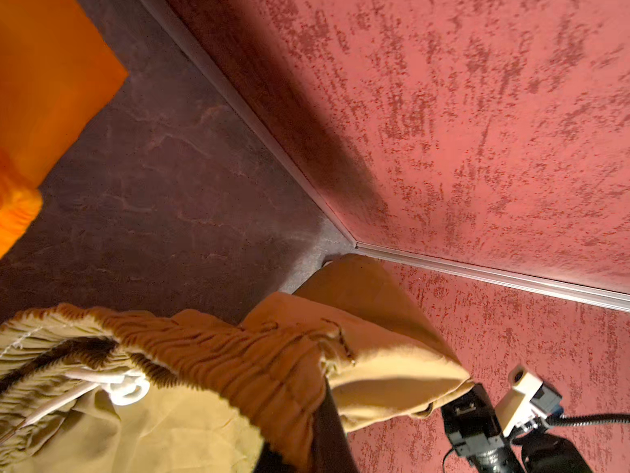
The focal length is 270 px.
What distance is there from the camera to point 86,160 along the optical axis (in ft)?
0.68

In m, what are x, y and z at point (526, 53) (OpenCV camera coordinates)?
(0.156, -0.127, 0.208)

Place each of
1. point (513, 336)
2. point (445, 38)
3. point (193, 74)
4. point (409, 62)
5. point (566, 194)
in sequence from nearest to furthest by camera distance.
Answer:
point (445, 38), point (409, 62), point (193, 74), point (566, 194), point (513, 336)

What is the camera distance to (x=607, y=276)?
59.1 cm

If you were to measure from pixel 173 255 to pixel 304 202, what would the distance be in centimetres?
28.8

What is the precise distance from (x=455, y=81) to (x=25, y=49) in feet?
0.99

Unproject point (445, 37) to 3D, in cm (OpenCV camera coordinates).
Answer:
(10.0, -14.4, 21.4)

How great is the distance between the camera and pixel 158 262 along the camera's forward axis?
0.28 metres

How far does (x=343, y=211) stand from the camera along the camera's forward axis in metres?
0.69

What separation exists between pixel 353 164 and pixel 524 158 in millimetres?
218

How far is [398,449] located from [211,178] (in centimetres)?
85.7

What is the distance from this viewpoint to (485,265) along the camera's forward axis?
0.78 m

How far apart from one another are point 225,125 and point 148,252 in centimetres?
16.4

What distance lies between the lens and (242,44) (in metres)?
0.28

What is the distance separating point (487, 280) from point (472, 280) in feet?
0.13

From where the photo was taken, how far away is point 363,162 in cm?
43.0

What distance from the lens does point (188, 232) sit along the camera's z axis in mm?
304

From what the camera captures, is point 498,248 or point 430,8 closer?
point 430,8

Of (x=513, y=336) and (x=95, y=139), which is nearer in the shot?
(x=95, y=139)

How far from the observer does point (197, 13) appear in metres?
0.26

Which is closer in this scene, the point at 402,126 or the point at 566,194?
the point at 402,126

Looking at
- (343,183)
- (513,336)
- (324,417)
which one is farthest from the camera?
(513,336)

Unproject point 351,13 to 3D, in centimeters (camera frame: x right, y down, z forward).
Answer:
(2.8, -16.6, 21.7)
